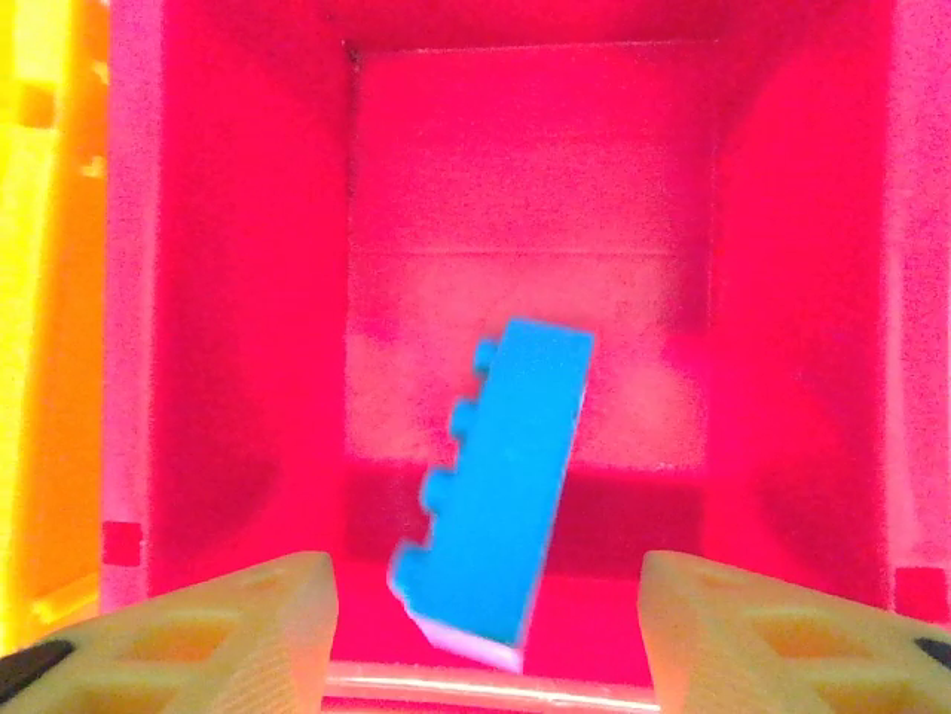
- How far apart are the jaw tips and the blue lego in inches?
- 1.1 inches
- Find: distance between gripper tips and the red bin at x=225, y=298. [inches]
- 2.7 inches
